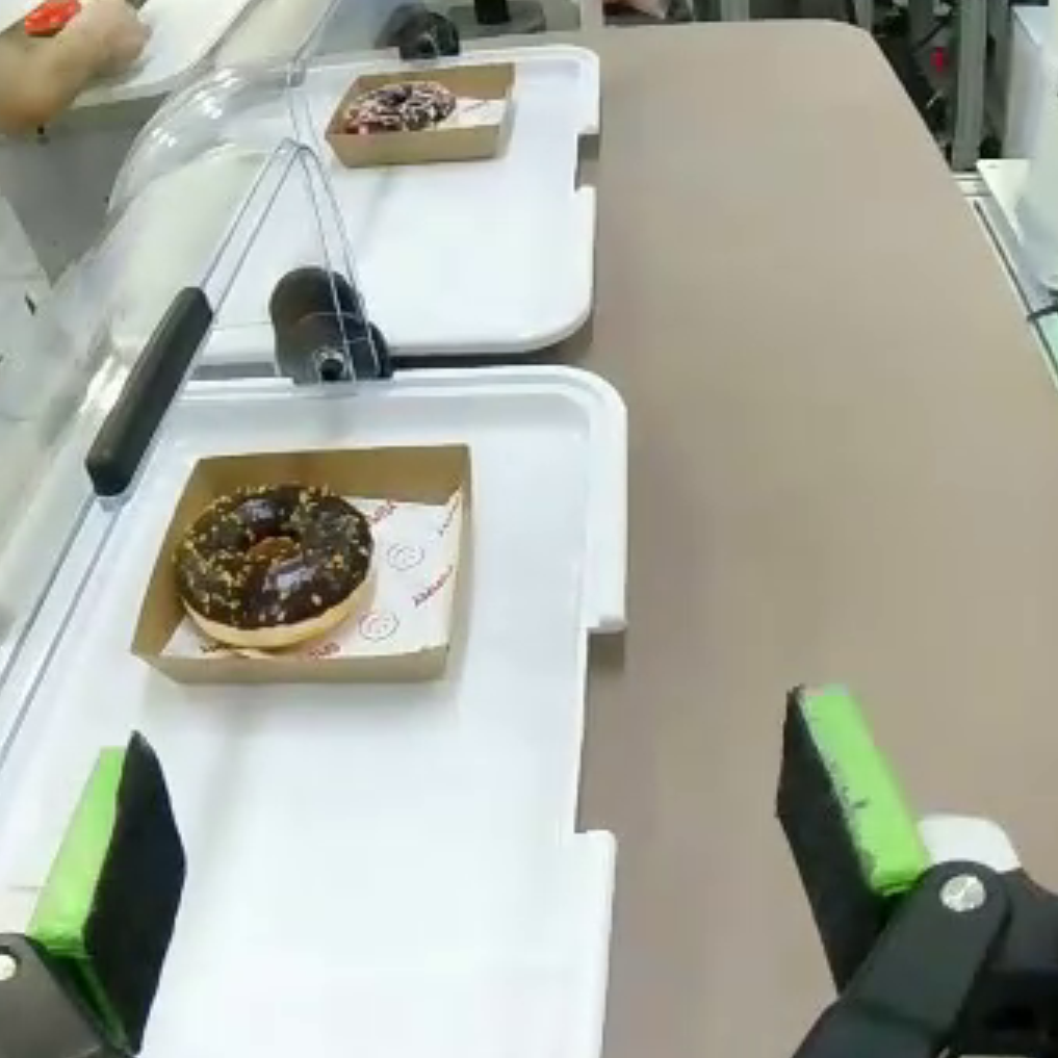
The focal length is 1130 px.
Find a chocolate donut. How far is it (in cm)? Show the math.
Location: (273, 566)
Edges: (176, 568), (369, 568)
Apparent size = 369 - 176 = 193 px
Real size ~ 8.9 cm
Depth = focal length * real size / apparent size = 1130 * 8.9 / 193 = 52.1 cm
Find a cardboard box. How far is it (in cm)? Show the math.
Location: (419, 475)
Edges: (154, 566), (469, 566)
Apparent size = 469 - 154 = 315 px
Real size ~ 14.8 cm
Depth = focal length * real size / apparent size = 1130 * 14.8 / 315 = 53.1 cm
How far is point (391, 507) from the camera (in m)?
0.566
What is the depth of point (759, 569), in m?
0.503
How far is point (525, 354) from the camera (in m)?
0.660
